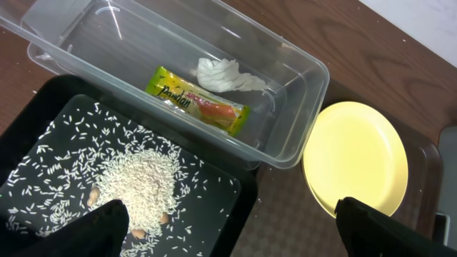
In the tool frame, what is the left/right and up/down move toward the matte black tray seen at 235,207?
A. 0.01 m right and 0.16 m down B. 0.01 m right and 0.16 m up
A. 0.01 m right and 0.16 m down
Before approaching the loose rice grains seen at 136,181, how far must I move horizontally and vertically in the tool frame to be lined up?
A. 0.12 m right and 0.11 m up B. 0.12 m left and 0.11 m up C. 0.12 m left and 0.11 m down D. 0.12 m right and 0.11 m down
C. 0.12 m left and 0.11 m down
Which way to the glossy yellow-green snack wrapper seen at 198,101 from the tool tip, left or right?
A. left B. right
A. left
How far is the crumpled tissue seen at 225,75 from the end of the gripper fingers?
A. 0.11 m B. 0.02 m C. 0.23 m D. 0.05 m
C. 0.23 m
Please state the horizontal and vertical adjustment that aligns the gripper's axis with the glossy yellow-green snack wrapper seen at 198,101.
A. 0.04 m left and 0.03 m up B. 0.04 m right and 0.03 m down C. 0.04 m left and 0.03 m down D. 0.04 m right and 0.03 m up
C. 0.04 m left and 0.03 m down
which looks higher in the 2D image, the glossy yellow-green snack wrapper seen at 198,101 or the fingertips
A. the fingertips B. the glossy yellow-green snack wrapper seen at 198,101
B. the glossy yellow-green snack wrapper seen at 198,101
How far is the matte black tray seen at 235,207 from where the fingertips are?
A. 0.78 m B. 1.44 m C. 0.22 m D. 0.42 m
C. 0.22 m
